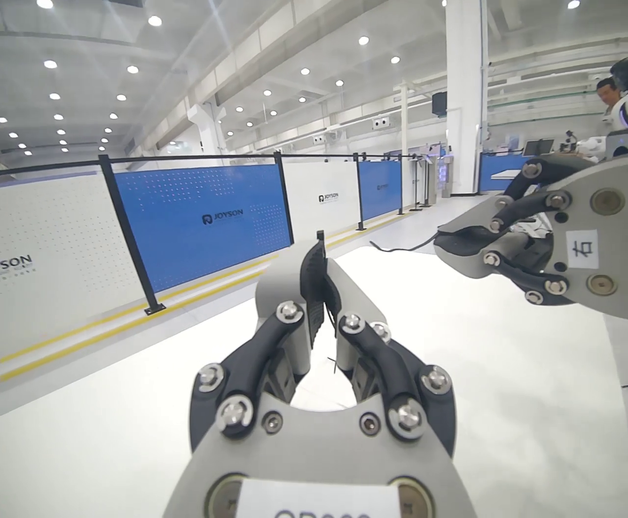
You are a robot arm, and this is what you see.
Taking depth into account, point (x=124, y=457) and point (x=460, y=66) are 6.31 m apart.
Point (x=300, y=211) sits 2.70 m from the camera.
Comparing point (x=124, y=457) with point (x=460, y=66), the nearer to the camera is point (x=124, y=457).
Point (x=245, y=129) is at a depth of 6.99 m.
